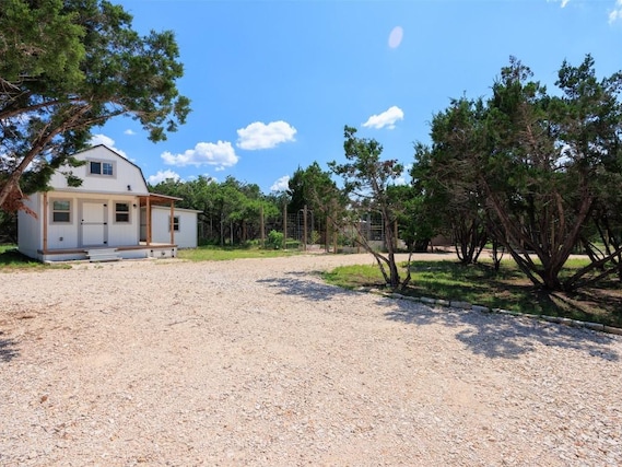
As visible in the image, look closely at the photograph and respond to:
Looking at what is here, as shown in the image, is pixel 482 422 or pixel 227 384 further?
pixel 227 384

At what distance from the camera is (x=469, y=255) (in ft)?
47.5

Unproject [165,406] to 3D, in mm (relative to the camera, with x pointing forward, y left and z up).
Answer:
(2997, 1197, -1429)

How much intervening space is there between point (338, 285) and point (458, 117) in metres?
4.74

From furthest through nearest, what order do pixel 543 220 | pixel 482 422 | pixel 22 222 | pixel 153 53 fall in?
pixel 22 222, pixel 543 220, pixel 153 53, pixel 482 422

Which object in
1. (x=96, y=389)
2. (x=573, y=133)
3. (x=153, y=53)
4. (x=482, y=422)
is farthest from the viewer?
(x=573, y=133)

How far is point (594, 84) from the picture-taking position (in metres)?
6.51

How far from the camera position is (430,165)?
27.3 ft

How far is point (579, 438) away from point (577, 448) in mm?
170

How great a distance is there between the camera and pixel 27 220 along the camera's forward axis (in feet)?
51.8

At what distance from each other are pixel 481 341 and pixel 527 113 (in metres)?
4.48

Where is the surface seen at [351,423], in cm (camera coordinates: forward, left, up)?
(272, -31, -146)

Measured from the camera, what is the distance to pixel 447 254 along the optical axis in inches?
805

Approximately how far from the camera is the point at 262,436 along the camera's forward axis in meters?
2.56

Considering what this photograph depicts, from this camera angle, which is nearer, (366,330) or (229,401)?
(229,401)

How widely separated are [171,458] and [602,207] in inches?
422

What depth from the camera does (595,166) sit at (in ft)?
21.6

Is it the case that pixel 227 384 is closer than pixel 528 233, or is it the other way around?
pixel 227 384

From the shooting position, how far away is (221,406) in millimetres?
2995

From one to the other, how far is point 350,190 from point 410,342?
17.6 feet

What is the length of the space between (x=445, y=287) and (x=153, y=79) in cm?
765

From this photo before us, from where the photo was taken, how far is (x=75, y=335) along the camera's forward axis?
4.85 meters

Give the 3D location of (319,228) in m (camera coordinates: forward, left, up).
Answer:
(24.25, -0.63, 0.36)
